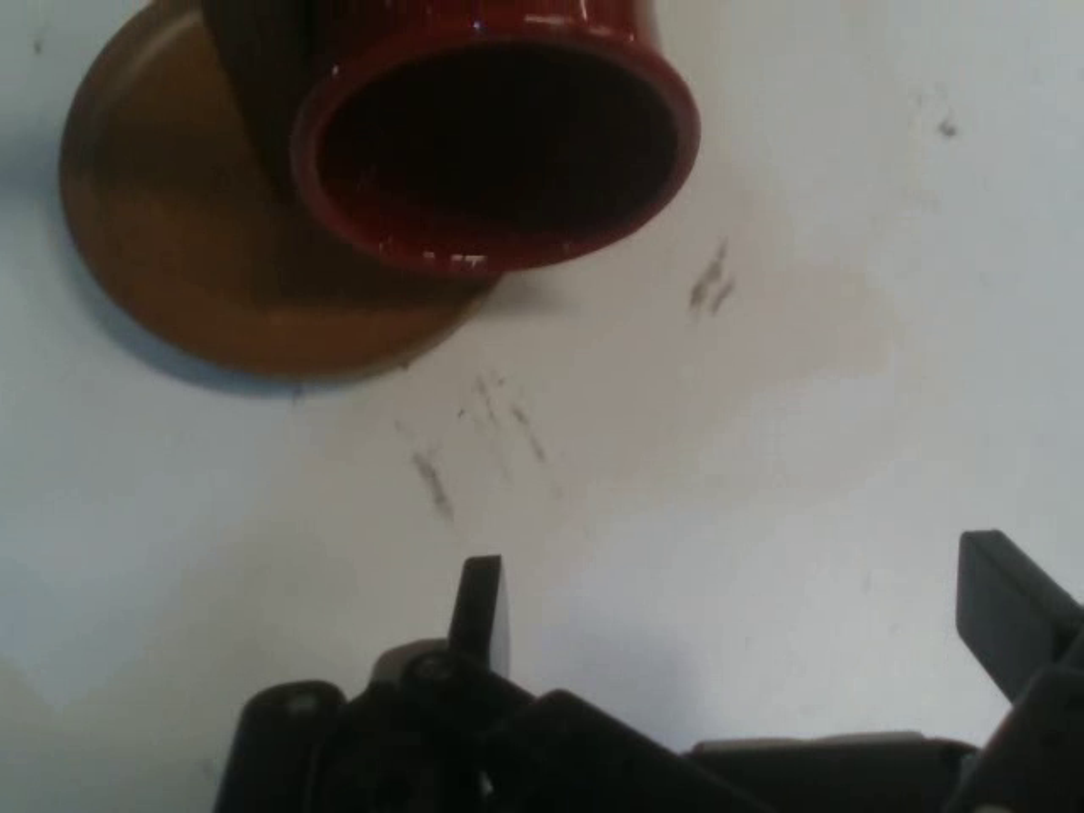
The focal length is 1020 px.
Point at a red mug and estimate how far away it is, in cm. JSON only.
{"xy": [500, 127], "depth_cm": 31.2}
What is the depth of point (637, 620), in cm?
30.6
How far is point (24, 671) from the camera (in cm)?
29.1
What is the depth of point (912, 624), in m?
0.311
